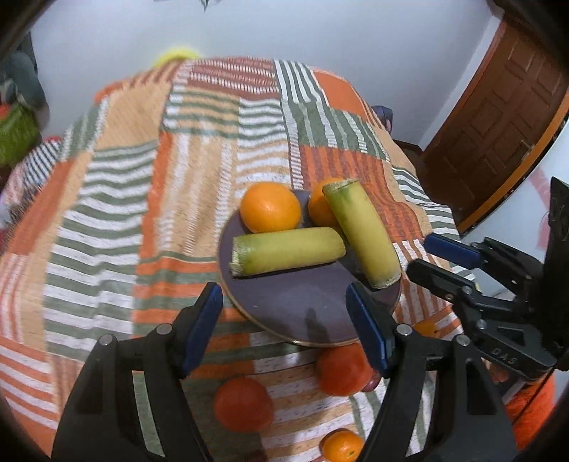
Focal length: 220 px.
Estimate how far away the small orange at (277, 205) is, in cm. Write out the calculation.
Actual span ≈ 6.0 cm
Edges: (239, 210), (299, 203)
Apparent span = √((299 - 239)² + (210 - 203)²) = 60 px
Depth = focal length · actual span / apparent span = 220 · 6.0 / 60 = 22.0 cm
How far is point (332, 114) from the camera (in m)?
0.376
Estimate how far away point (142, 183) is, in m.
0.229
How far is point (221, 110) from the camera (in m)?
0.301
